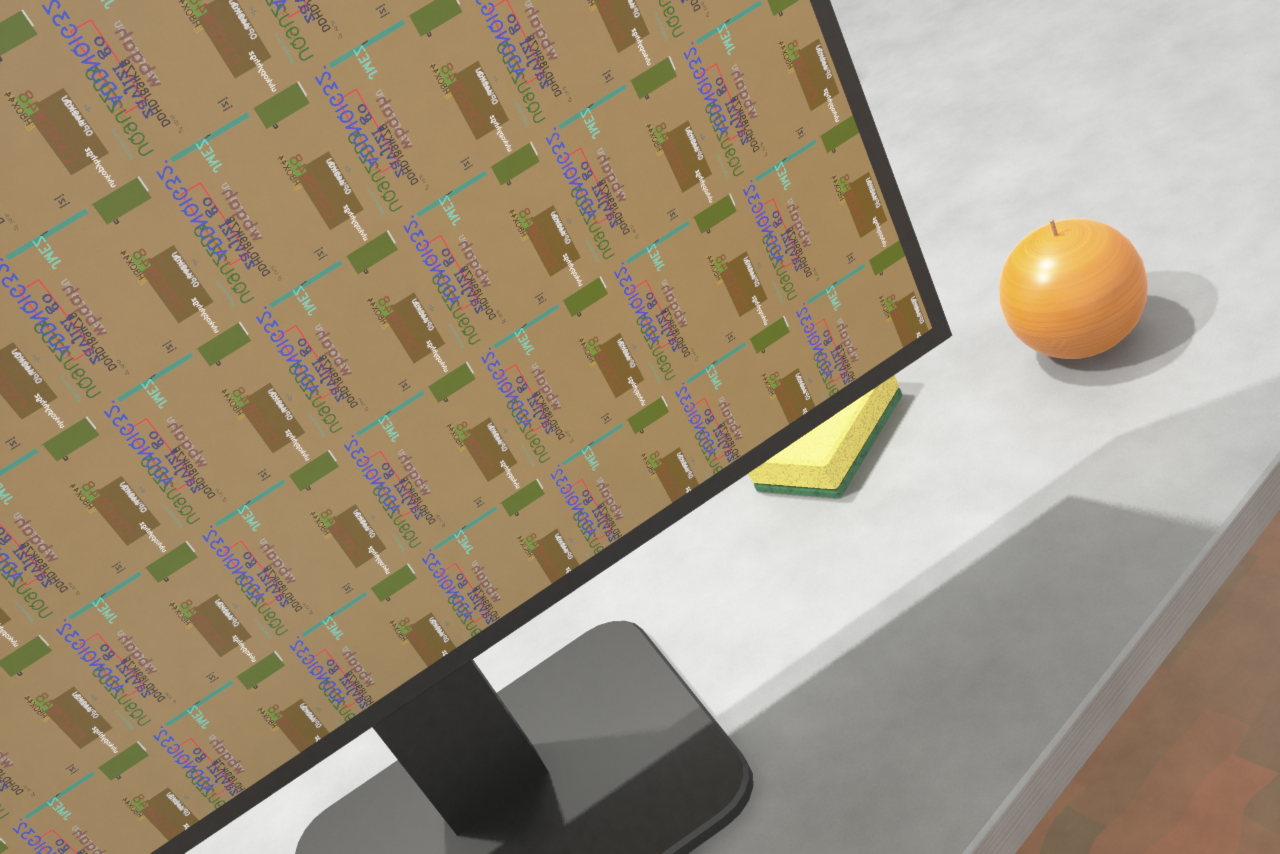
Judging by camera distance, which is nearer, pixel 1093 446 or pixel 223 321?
pixel 223 321

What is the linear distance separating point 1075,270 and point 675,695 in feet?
1.022

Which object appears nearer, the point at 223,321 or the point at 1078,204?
the point at 223,321

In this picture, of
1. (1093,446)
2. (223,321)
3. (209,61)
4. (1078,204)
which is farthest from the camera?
(1078,204)

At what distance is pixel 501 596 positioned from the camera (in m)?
0.674

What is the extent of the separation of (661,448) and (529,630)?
216mm

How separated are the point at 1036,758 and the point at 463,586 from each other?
264mm

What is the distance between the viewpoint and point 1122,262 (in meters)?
0.790

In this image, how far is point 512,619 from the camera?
683 mm

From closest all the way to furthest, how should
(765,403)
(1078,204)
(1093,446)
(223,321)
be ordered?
(223,321) → (765,403) → (1093,446) → (1078,204)

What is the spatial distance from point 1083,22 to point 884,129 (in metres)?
0.177

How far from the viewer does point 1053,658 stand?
67.6cm

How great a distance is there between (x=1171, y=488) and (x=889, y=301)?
0.173m

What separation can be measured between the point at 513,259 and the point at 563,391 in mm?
67

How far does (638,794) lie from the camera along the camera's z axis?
703 millimetres

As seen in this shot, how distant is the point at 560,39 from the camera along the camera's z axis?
1.910ft

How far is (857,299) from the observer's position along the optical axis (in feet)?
2.264

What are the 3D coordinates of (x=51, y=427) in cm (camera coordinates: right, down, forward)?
(-22.5, 0.0, 56.1)

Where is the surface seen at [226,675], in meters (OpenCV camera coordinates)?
(-0.179, 0.107, 0.633)

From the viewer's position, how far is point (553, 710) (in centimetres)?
77.4

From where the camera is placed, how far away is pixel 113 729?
621 millimetres

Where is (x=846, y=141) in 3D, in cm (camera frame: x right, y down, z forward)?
(9.2, -12.7, 65.4)

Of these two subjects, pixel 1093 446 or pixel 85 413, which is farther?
pixel 1093 446
